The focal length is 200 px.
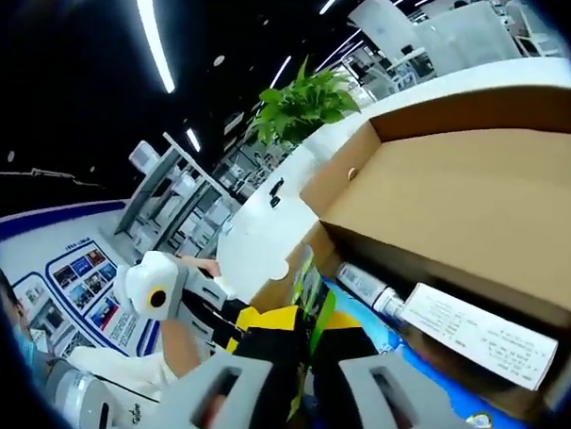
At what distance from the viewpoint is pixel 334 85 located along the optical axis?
0.495 meters

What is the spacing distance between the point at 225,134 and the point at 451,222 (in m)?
5.475

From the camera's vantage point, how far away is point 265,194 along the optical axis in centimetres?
120.9

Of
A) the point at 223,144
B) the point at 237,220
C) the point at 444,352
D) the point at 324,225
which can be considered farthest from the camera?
the point at 223,144

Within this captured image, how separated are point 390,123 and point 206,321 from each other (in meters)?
0.331

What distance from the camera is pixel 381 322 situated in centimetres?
12.4

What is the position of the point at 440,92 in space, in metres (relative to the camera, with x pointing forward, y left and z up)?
(0.398, -0.487, 0.399)

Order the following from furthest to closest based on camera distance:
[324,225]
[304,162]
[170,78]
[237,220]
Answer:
[170,78] → [237,220] → [304,162] → [324,225]

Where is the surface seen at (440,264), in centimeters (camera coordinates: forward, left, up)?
(8.4, -8.6, -2.8)

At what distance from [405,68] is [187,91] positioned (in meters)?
3.709

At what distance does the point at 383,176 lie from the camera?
0.627 feet

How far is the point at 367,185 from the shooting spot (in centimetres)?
20.3

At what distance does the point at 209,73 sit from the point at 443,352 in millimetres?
3705

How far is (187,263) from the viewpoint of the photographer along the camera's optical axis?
220mm

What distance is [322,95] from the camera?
1.671 ft

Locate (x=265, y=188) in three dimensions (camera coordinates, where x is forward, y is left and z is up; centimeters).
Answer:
(139.8, 14.4, 18.7)

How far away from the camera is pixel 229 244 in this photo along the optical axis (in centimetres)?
101.1

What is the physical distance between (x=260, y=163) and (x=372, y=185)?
510.1 cm

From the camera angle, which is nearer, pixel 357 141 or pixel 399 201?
pixel 399 201

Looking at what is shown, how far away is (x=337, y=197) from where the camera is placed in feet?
0.773

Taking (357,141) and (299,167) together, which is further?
(299,167)

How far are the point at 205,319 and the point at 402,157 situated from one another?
11.36 inches

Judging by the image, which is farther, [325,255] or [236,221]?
[236,221]
